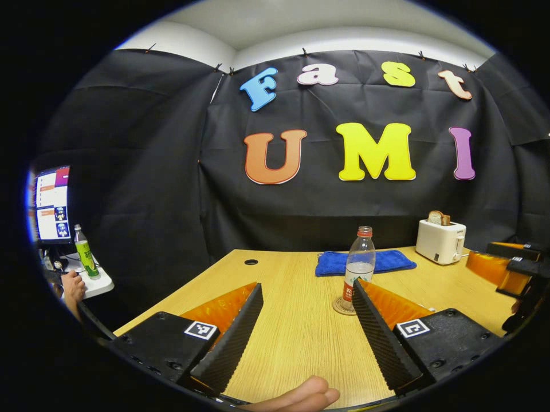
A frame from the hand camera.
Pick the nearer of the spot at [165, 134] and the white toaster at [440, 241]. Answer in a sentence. In this photo, of the spot at [165, 134] and the white toaster at [440, 241], the one closer to the camera is the white toaster at [440, 241].
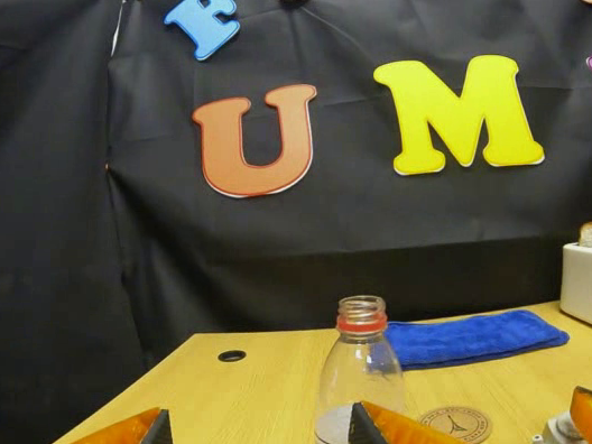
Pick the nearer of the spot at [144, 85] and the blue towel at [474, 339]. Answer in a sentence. In this photo, of the spot at [144, 85] and the blue towel at [474, 339], the one closer to the camera is the blue towel at [474, 339].
